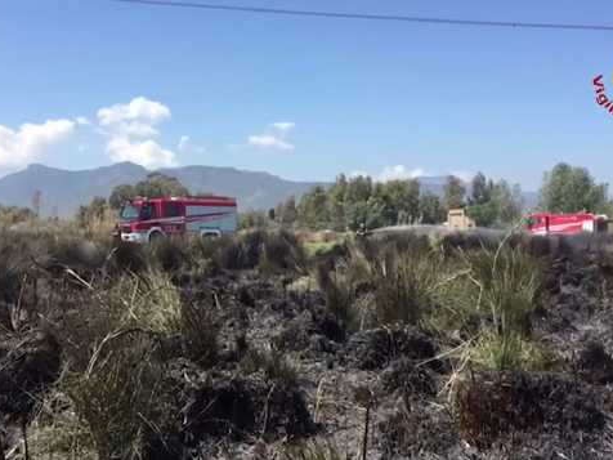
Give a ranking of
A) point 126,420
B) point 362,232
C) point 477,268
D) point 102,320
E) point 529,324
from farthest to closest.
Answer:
point 362,232
point 477,268
point 529,324
point 102,320
point 126,420

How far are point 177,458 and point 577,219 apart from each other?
3763 cm

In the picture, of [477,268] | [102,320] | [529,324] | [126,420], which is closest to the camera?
[126,420]

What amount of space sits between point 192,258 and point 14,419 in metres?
7.93

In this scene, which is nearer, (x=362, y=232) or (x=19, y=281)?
(x=19, y=281)

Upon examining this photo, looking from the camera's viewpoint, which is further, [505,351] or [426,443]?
[505,351]

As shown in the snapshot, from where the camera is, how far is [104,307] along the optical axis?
4417 mm

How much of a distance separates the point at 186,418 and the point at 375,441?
3.79ft

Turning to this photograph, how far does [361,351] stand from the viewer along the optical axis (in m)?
5.52

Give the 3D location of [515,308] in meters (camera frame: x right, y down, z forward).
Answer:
(1.86, 0.70, 5.80)

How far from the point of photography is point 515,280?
6.53 metres

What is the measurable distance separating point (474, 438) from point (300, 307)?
3712 millimetres

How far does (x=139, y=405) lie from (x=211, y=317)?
1.89m

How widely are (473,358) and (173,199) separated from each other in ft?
98.1

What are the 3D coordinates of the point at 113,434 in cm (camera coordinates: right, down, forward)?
(-103, 110, 344)

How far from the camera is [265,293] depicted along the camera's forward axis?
8.73 metres

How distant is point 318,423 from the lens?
4.21 m

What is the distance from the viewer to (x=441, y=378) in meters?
4.96

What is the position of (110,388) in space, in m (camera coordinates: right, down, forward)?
(-1.06, 0.85, 3.46)

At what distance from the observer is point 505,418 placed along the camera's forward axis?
13.0 feet

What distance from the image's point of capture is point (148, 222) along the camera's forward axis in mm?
31242

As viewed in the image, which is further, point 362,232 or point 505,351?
point 362,232

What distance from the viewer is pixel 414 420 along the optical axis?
3.96 m
